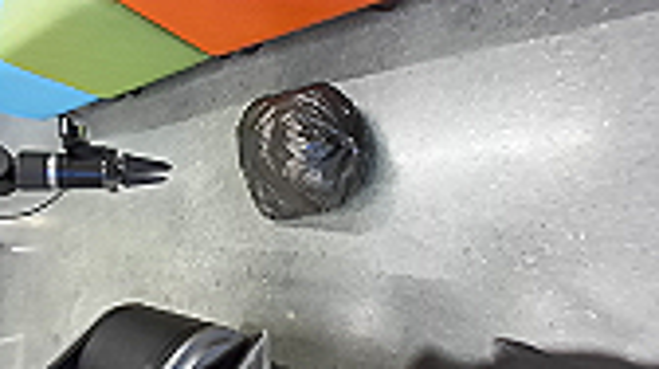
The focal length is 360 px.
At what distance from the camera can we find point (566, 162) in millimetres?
629

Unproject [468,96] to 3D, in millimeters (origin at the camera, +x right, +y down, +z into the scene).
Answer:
(290, -183, 734)

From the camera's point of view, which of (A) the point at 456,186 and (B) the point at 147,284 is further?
(B) the point at 147,284

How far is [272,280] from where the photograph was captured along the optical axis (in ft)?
2.95

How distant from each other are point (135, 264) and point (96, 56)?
2.215 feet

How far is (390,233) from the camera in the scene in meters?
0.76

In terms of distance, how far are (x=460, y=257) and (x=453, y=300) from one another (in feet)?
0.27

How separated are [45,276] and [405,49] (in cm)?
174.2

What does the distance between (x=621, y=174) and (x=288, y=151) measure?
0.58 metres

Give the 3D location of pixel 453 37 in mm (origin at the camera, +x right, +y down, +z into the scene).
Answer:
(271, -322, 773)

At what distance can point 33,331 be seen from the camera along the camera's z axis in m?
1.50

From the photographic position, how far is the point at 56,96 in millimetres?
1353

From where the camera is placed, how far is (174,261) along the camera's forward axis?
43.75 inches

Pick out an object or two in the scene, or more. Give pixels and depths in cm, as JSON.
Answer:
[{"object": "floor", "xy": [472, 206], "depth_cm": 69.3}]

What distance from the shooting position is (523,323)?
61.4cm

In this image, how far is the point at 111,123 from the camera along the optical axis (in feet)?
4.86

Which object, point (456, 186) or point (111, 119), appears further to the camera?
point (111, 119)

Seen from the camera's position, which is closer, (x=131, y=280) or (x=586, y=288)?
(x=586, y=288)
